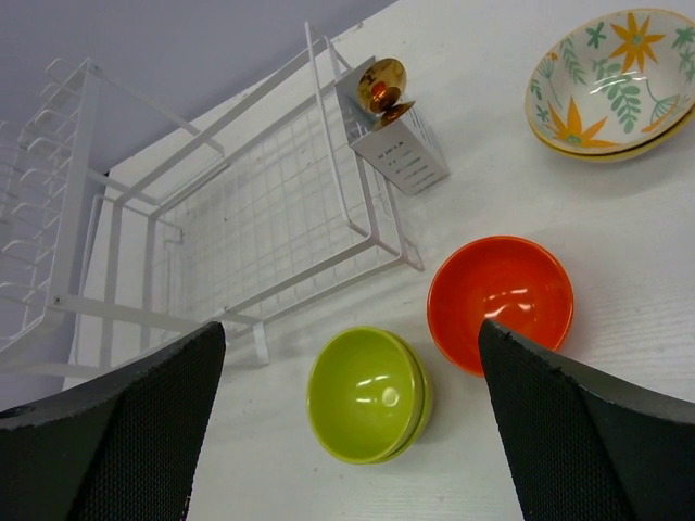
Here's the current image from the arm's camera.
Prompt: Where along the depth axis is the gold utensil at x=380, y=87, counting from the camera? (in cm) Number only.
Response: 30.3

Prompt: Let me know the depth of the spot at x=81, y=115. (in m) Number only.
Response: 0.412

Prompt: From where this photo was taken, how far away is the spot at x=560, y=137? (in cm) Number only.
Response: 35.3

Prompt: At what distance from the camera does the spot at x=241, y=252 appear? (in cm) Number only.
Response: 59.5

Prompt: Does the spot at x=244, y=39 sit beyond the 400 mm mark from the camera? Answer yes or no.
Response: yes

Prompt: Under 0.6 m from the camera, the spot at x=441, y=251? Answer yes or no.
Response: yes

